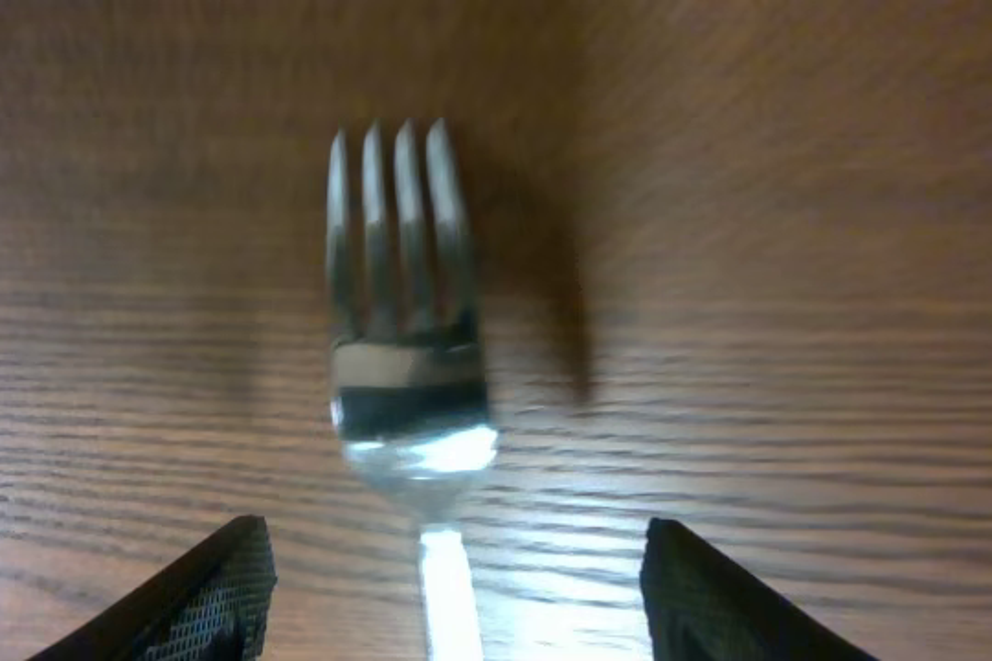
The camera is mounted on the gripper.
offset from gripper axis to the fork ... left by 6 mm, up by 17 mm
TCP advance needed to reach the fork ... 11 mm
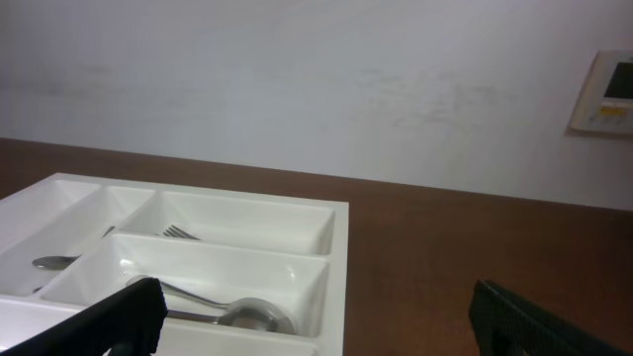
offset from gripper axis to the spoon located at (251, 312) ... left by 61 mm, down by 178 mm
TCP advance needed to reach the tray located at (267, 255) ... 199 mm
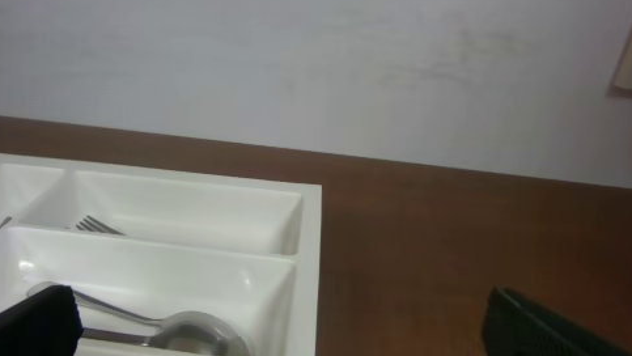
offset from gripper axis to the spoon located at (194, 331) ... left by 61 mm, down by 178 mm
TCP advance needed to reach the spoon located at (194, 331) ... 155 mm
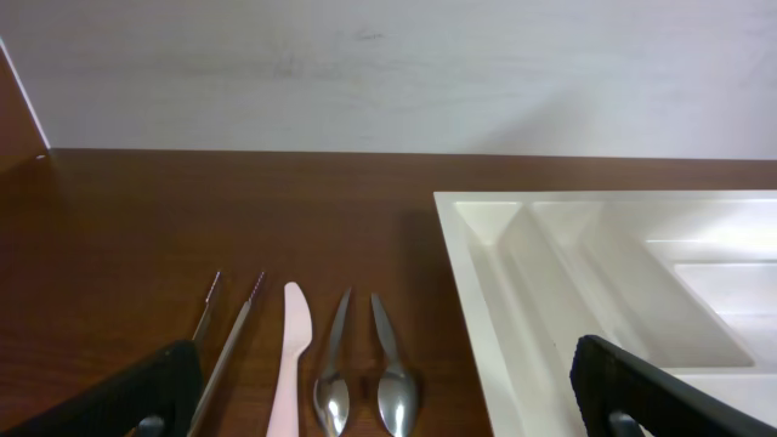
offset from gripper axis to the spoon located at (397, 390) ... right by 6 mm, down by 141 mm
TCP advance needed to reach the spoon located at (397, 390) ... 111 mm
